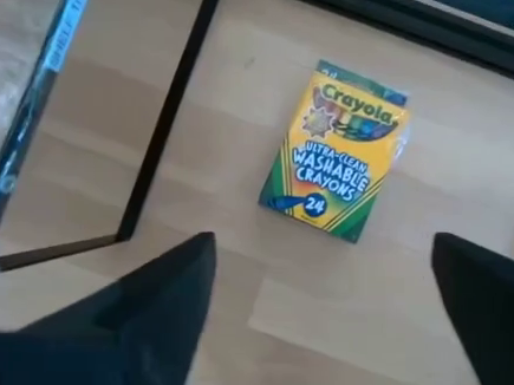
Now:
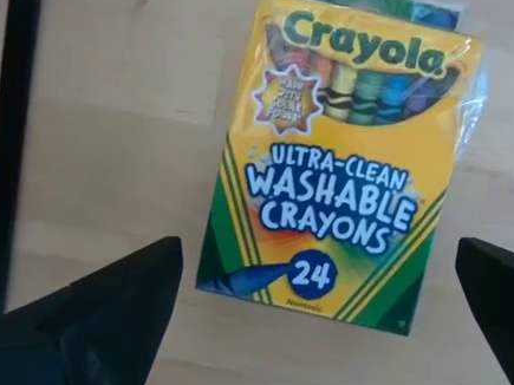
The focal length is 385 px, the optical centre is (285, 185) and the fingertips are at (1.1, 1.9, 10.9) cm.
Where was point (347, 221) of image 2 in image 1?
[336, 182]
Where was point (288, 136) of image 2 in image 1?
[315, 138]
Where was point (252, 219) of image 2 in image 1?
[292, 173]
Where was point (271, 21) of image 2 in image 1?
[316, 86]
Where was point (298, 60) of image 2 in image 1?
[326, 105]
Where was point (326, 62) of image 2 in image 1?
[338, 108]
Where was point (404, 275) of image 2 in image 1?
[358, 213]
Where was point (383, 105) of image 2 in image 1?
[361, 132]
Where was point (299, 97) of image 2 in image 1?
[323, 122]
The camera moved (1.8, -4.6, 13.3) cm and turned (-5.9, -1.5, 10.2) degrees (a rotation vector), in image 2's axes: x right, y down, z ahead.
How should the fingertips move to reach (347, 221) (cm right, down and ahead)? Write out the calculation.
Same point in image 1: (336, 182)
Lens distortion: small
Corrected for the turn = (336, 182) rotated by (5.9, 1.5, -10.2) degrees = (342, 132)
Parallax in y = 132 - 221 = -89 px
Pixels from centre = 132 - 185 = -53 px
Depth = (focal length * move down - pixels from centre * move ahead) / parallax = (385 * (-4.6) - (-53) * 13.3) / (-89) = (-1771 - (-704.9)) / (-89) = -1066.1 / (-89) = 12.0 cm
Right of the camera = (x - centre x) * depth / focal length = (347 - 285) * 12.0 / 385 = 1.9 cm
Down from the camera = (y - centre y) * depth / focal length = (221 - 185) * 12.0 / 385 = 1.1 cm
Offset = (right, down, depth) - fingertips = (1.9, 1.1, 12.0) - (1.1, 1.9, 10.9) = (0.8, -0.8, 1.1) cm
Would closing now pinch that exact spot? maybe
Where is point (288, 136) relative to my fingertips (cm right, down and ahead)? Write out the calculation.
Same point in image 1: (315, 138)
Lens distortion: small
Corrected for the turn = (315, 138) rotated by (5.9, 1.5, -10.2) degrees = (313, 92)
Parallax in y = 92 - 136 = -44 px
Pixels from centre = 92 - 185 = -93 px
Depth = (focal length * move down - pixels from centre * move ahead) / parallax = (385 * (-4.6) - (-93) * 13.3) / (-44) = (-1771 - (-1236.9)) / (-44) = -534.1 / (-44) = 12.1 cm
Right of the camera = (x - centre x) * depth / focal length = (288 - 285) * 12.1 / 385 = 0.1 cm
Down from the camera = (y - centre y) * depth / focal length = (136 - 185) * 12.1 / 385 = -1.5 cm
Offset = (right, down, depth) - fingertips = (0.1, -1.5, 12.1) - (1.1, 1.9, 10.9) = (-1.0, -3.4, 1.2) cm
Would closing now pinch that exact spot? no
